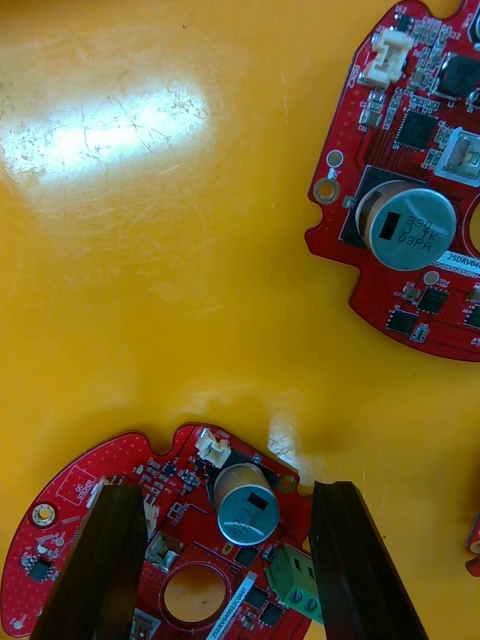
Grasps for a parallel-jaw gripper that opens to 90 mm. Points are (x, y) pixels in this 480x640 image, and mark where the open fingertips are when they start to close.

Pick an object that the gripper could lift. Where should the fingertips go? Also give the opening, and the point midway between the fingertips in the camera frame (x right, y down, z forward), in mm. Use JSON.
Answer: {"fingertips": [[176, 497], [317, 504]], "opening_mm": 40, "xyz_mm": [5, 54, 111]}

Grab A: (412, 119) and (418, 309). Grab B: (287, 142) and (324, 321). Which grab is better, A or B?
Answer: A

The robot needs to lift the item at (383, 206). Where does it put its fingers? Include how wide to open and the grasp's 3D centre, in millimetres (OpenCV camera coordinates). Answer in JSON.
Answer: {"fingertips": [[360, 307], [431, 132]], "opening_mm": 38, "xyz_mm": [35, -18, 84]}

